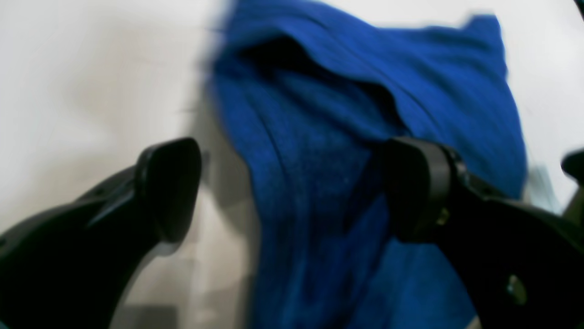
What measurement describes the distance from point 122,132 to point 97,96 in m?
0.019

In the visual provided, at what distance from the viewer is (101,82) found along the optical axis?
0.352 ft

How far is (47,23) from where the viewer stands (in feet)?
0.336

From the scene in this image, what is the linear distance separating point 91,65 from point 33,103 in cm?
2.6

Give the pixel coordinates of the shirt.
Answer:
(346,137)

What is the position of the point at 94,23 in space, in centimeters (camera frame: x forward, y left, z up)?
(11.0, 9.1, 6.4)

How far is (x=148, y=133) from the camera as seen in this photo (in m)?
0.111

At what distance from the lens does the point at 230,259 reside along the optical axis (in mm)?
114

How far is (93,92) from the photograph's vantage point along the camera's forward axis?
0.347 ft

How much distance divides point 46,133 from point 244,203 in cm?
8.3

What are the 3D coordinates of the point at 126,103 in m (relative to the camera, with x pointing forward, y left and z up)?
(0.110, 0.076, 0.029)

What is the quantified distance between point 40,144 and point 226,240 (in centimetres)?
8.2

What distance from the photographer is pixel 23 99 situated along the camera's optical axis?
0.095m

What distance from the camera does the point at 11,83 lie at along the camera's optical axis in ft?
0.310

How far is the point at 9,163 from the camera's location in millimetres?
90
